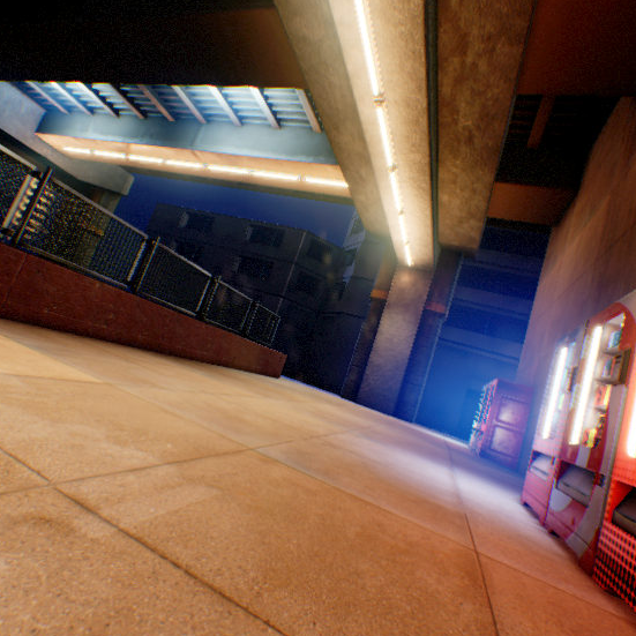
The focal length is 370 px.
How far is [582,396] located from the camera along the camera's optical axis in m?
3.51

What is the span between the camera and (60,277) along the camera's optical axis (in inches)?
218

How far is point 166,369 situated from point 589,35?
9014mm

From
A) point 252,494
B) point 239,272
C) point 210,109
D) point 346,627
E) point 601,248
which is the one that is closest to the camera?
point 346,627

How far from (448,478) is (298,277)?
90.8 feet

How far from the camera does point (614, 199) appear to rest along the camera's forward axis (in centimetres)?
684

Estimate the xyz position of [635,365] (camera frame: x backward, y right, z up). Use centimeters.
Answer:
(-253, 215, -32)

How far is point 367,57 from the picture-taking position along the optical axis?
6.32m

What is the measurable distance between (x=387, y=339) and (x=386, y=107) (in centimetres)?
947

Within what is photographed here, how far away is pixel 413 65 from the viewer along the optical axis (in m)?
6.34

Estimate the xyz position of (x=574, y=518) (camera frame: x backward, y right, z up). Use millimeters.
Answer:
(-2823, 1924, -1507)

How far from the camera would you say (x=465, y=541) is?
2.23 m

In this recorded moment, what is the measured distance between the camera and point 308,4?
6.52 metres

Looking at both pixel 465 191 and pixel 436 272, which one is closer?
pixel 465 191

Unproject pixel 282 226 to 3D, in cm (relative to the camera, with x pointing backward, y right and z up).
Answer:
(-3165, -309, 788)

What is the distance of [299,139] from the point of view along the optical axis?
44.6 feet

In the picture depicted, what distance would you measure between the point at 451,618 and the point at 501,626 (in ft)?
0.75

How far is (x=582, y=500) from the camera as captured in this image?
2807 mm

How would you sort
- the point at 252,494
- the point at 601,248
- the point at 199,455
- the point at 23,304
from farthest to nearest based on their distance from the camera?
the point at 601,248 → the point at 23,304 → the point at 199,455 → the point at 252,494

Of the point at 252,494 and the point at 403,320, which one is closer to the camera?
the point at 252,494

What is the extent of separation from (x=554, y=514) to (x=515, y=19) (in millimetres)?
6905

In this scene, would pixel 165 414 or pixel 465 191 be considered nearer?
pixel 165 414

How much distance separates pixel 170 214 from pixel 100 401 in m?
37.4
